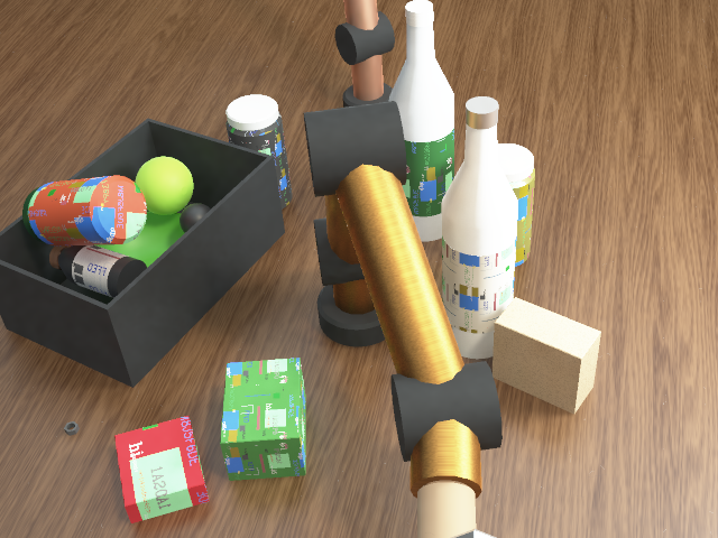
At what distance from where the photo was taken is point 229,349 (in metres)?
1.095

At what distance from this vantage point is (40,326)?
42.85 inches

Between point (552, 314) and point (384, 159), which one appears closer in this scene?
point (384, 159)

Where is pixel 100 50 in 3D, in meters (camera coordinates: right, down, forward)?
(-0.444, -0.374, 1.648)

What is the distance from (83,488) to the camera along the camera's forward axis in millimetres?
962

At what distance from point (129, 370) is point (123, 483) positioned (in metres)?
0.154

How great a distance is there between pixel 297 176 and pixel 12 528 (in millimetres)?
609

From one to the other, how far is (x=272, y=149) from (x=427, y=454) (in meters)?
0.570

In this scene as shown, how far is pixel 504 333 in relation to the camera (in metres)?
0.983

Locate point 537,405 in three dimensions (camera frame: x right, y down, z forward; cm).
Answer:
(18.6, 14.2, 100.5)

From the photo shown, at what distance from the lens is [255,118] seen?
1.181m

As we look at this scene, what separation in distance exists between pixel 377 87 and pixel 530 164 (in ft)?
1.271

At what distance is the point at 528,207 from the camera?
43.75 inches

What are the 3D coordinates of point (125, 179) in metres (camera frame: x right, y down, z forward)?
(-0.251, -0.096, 1.032)

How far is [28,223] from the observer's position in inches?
42.85

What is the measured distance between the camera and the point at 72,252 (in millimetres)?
1092

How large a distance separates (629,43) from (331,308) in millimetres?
774

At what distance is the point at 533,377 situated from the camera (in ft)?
3.267

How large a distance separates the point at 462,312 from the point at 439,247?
7.87 inches
